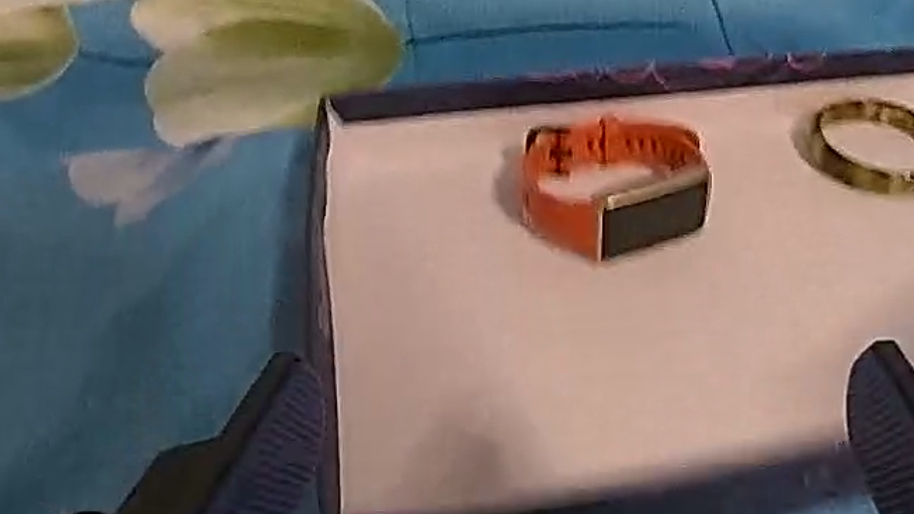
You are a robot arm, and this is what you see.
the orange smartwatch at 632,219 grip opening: 2.4 in
